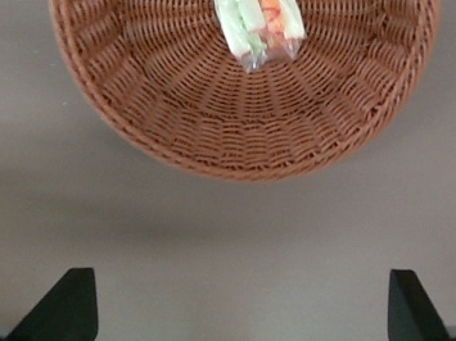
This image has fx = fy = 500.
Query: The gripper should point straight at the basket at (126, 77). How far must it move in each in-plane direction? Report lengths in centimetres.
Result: left 12.1; up 4.1
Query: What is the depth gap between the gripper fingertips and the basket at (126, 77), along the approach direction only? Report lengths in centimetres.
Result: 27.6
